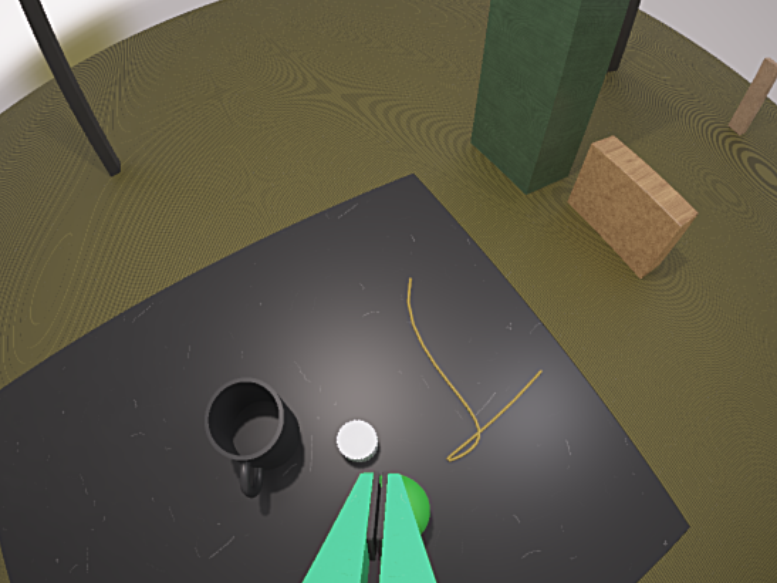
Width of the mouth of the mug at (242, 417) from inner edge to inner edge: 3 inches
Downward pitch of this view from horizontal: 58 deg
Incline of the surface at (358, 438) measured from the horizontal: 0 deg
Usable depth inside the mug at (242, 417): 2 inches
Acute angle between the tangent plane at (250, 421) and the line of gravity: 90 deg
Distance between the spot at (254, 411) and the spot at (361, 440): 5 inches
